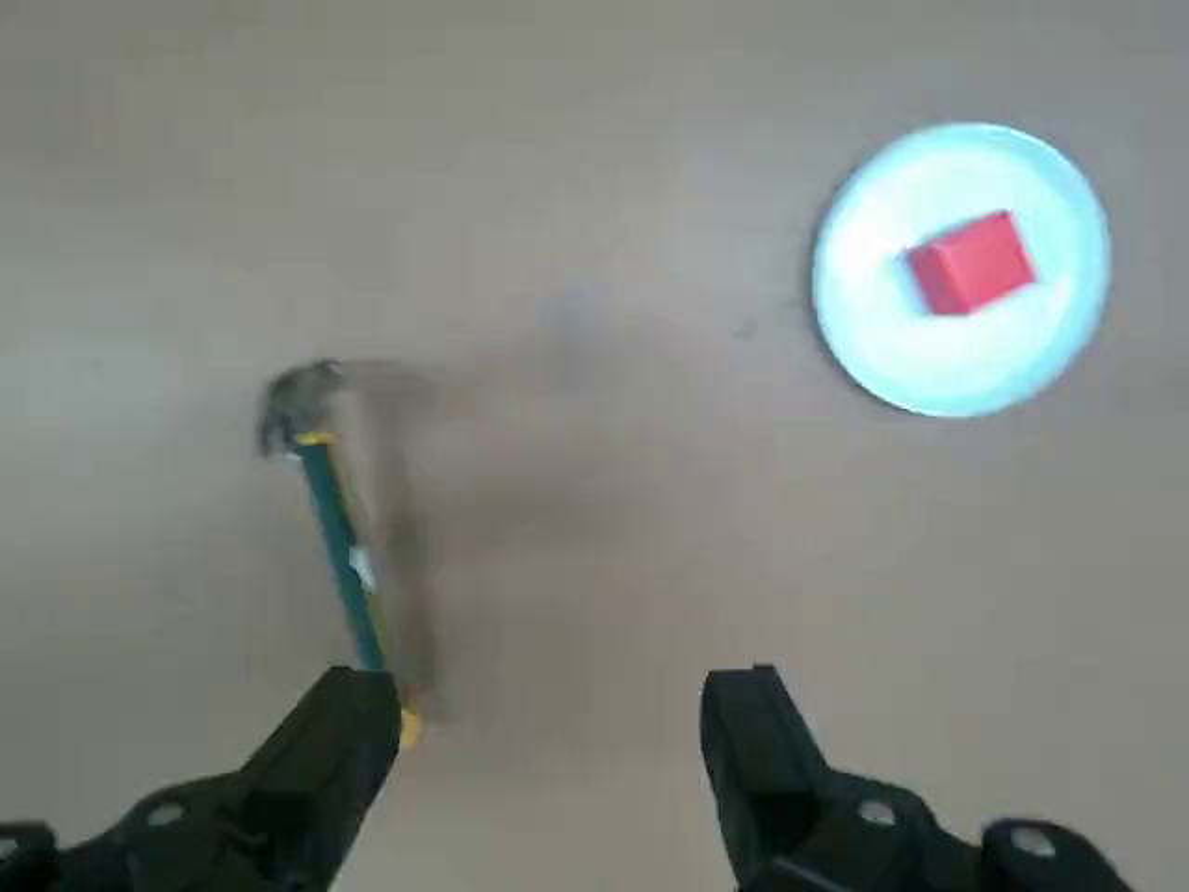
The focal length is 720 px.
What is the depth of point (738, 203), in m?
0.475
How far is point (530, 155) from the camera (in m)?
0.474
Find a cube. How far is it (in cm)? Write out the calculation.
Pixel: (965, 261)
Opposite edges: (956, 229), (989, 306)
Apparent span = √((989 − 956)² + (306 − 229)²) = 84 px
Physical span ≈ 5.1 cm
Distance = focal length × physical span ÷ apparent span = 720 × 5.1 ÷ 84 = 43.7 cm
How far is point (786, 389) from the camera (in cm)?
49.6
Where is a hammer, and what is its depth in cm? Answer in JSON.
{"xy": [335, 528], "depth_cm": 47.0}
